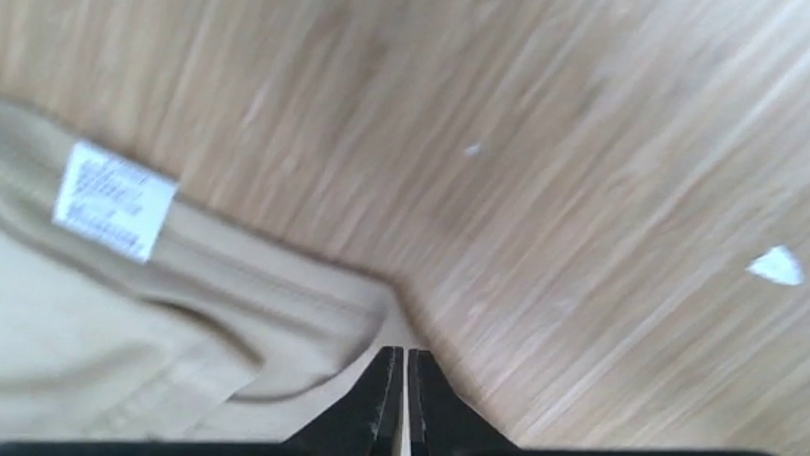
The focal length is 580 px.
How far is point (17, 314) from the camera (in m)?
0.218
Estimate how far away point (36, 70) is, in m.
0.171
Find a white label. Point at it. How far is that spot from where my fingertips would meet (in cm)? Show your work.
Where the fingertips would meet: at (402, 360), depth ≈ 14.9 cm
White label: at (112, 201), depth ≈ 18.1 cm
Ahead = object depth − fingertip depth = 18.1 − 14.9 = 3.2 cm
Right of the fingertips ≈ -9.2 cm
Down from the fingertips ≈ -4.6 cm
Distance = √(ahead² + right² + down²) = √(3.2² + (-9.2)² + (-4.6)²) = 10.8 cm
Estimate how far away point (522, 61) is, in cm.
14.4
